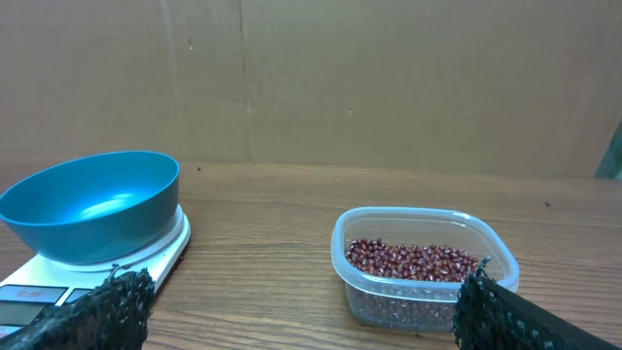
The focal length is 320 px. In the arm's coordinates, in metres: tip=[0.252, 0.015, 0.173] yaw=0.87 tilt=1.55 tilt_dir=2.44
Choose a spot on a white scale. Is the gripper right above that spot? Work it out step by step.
White scale: at (49, 282)
Spot straight below the gripper: below the picture
Error right in the picture ≈ -0.258 m
Error up in the picture ≈ 0.163 m
Picture right, in the arm's axes = (cos(yaw), sin(yaw)) = (cos(0.87), sin(0.87)) = (0.645, 0.764)
Picture up, in the arm's axes = (-sin(yaw), cos(yaw)) = (-0.764, 0.645)
Move = error right * picture right + error up * picture up = -0.258 * (0.645, 0.764) + 0.163 * (-0.764, 0.645) = (-0.291, -0.092) m
Goal = tip + move = (0.252, 0.015) + (-0.291, -0.092) = (-0.039, -0.077) m
Length of the move = sqrt((-0.291)^2 + (-0.092)^2) = 0.305 m
Lined up (within 0.02 m)? 0.305 >= 0.02, so no
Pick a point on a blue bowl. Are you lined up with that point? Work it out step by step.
Blue bowl: at (74, 209)
Spot straight below the gripper: below the picture
Error right in the picture ≈ -0.284 m
Error up in the picture ≈ 0.252 m
Picture right, in the arm's axes = (cos(yaw), sin(yaw)) = (cos(0.87), sin(0.87)) = (0.645, 0.764)
Picture up, in the arm's axes = (-sin(yaw), cos(yaw)) = (-0.764, 0.645)
Move = error right * picture right + error up * picture up = -0.284 * (0.645, 0.764) + 0.252 * (-0.764, 0.645) = (-0.376, -0.054) m
Goal = tip + move = (0.252, 0.015) + (-0.376, -0.054) = (-0.124, -0.039) m
Length of the move = sqrt((-0.376)^2 + (-0.054)^2) = 0.380 m
Lined up (within 0.02 m)? 0.380 >= 0.02, so no
